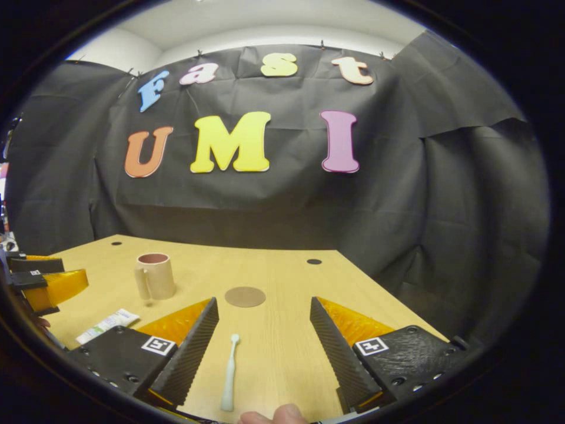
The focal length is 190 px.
Question: i need the depth for the coaster seen at [244, 296]
Give it in mm. Roughly is fine. Don't use digits.
Answer: three hundred eighty-three millimetres

Question: Work out how far the cup seen at [155, 275] is from the camera's viewpoint. Give it in mm. Roughly is fine. Don't use digits.
Answer: two hundred ninety-five millimetres

Question: Looking at this photo, what's the depth of the point at [155, 148]? Give it in mm. Roughly is fine. Don't use digits.
Answer: seven hundred forty-six millimetres

Question: What depth does the camera see the point at [264, 276] at? Give it in mm. Roughly is fine. Don't use digits.
Answer: four hundred ninety-nine millimetres

Question: Tell which is farther away: the point at [302, 242] or the point at [182, 258].
Answer: the point at [302, 242]

Question: What is the distance between the camera and the point at [128, 136]? Give it in mm. Roughly is fine. Don't use digits.
Answer: seven hundred fifty-five millimetres

Question: the camera and the point at [369, 178] more than 300 millimetres apart? Write 1 for yes and 0 for no.
Answer: 1

Question: Say whether the point at [155, 184] is located less than 330 millimetres from the camera that shot this. Write 1 for yes and 0 for no.
Answer: 0

